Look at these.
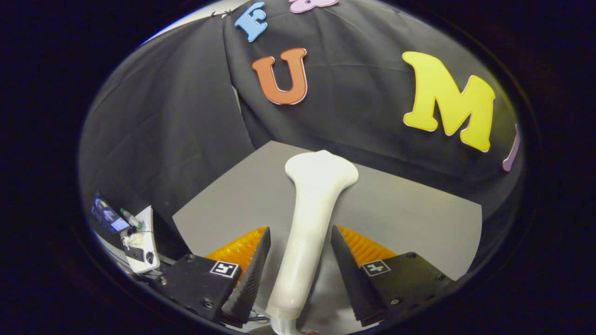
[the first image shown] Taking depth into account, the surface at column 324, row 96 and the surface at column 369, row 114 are 17.9 cm apart.
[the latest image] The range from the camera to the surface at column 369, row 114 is 44.4 cm.
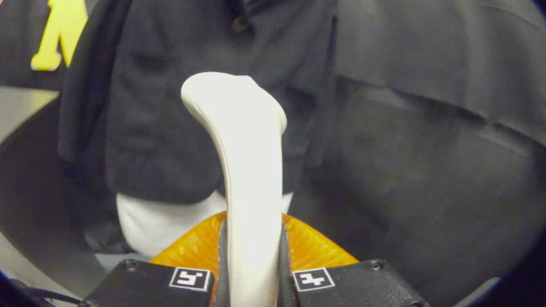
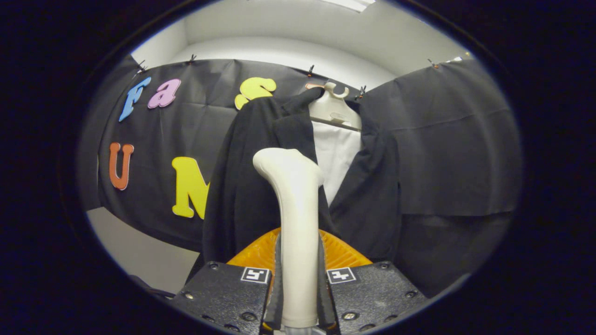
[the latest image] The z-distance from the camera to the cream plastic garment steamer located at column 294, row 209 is 12.0 cm.
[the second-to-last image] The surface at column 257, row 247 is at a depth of 10.6 cm.
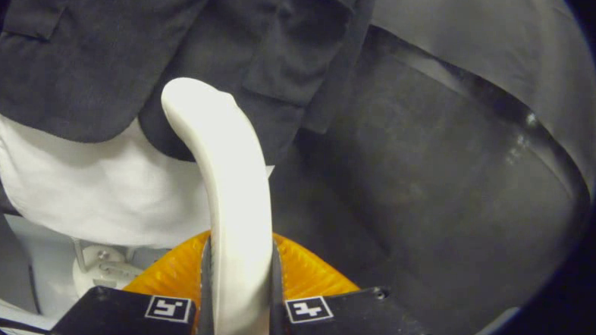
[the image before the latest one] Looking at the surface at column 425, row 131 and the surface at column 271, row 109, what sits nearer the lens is the surface at column 271, row 109.
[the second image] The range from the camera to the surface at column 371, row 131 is 59.2 cm.
